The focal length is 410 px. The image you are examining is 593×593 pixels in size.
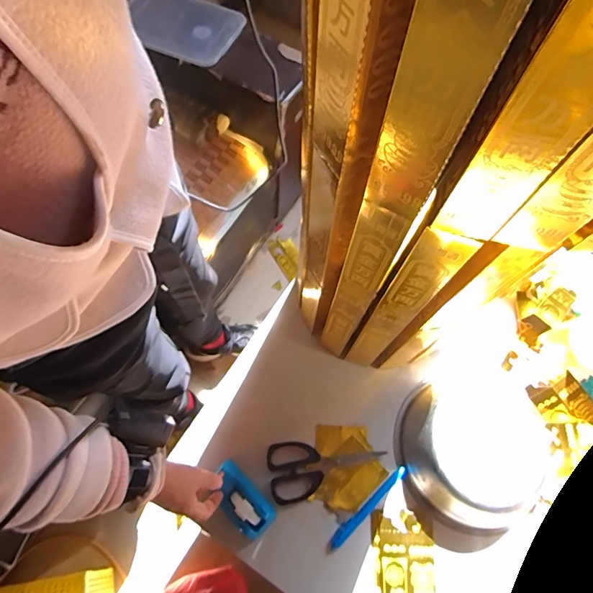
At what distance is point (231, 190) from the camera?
43.58 inches

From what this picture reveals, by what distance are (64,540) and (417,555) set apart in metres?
0.908

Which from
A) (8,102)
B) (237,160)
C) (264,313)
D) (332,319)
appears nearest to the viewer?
(8,102)

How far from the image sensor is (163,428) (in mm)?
481

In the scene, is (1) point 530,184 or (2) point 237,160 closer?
(1) point 530,184

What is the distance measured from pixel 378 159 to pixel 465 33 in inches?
3.91

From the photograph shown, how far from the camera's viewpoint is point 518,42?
0.189 meters

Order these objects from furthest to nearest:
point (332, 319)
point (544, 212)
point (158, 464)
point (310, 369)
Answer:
point (310, 369), point (332, 319), point (158, 464), point (544, 212)

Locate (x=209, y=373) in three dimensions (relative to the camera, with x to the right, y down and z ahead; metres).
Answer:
(-0.261, 0.231, 1.234)

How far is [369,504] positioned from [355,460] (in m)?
0.067

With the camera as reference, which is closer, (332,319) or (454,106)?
(454,106)

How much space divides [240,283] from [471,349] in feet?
2.616

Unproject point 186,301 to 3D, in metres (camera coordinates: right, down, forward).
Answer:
(-0.159, 0.007, 0.596)

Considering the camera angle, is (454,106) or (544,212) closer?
(454,106)

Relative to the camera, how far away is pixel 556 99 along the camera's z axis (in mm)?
186

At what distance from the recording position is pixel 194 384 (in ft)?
3.980

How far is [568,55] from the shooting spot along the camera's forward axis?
16.8cm

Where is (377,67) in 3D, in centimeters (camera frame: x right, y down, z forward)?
(4.5, -12.8, 23.0)

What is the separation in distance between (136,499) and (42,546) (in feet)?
2.661

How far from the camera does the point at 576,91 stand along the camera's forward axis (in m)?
0.179

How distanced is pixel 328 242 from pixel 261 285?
93.8cm

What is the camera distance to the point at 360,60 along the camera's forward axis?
0.723ft

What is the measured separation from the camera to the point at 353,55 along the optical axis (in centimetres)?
22.2
